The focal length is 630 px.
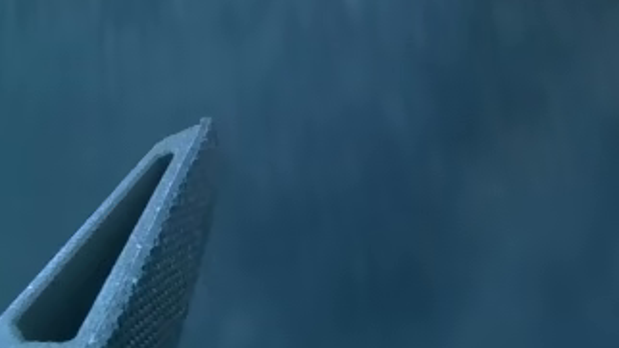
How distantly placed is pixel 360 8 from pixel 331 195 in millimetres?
92

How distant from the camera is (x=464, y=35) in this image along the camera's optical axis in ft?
0.948

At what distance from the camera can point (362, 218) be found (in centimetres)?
29.4

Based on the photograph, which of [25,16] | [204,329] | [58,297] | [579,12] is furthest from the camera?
[25,16]

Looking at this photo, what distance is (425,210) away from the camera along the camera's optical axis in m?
0.287

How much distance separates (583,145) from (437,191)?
0.070 meters

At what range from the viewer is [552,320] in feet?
0.870

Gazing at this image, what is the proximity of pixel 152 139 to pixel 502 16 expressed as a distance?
0.595 ft

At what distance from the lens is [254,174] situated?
31.1 cm

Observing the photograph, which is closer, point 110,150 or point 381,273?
point 381,273

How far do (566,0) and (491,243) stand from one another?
118 mm

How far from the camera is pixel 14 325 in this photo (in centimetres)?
9.0

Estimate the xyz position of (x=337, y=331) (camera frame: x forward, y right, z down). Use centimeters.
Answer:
(29.2, 1.4, 7.4)

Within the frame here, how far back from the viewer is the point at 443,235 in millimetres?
283

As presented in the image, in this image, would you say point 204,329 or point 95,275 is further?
point 204,329

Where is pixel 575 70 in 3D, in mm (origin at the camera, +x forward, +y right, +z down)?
(273, 122, -48)

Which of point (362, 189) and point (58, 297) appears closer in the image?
point (58, 297)

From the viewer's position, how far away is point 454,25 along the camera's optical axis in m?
0.291

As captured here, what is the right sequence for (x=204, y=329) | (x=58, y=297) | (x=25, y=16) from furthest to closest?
(x=25, y=16)
(x=204, y=329)
(x=58, y=297)

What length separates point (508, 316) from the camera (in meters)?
0.271

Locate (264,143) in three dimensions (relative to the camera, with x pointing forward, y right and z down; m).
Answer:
(0.312, -0.021, -0.015)

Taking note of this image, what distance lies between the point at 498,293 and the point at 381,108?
102 mm

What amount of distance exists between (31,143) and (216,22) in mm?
115
